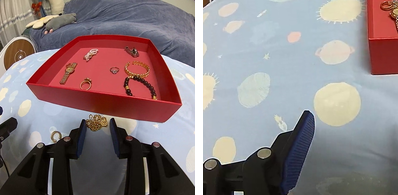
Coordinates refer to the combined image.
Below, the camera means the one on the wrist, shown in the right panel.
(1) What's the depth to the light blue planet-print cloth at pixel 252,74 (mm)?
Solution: 242 millimeters
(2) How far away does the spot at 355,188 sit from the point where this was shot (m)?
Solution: 0.139 meters
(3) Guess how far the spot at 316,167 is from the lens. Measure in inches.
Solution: 6.3 inches
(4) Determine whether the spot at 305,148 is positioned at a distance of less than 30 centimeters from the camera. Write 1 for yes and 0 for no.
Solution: 1
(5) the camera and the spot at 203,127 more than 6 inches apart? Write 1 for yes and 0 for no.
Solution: 1
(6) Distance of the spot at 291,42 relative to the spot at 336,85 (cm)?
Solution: 9.5 centimeters
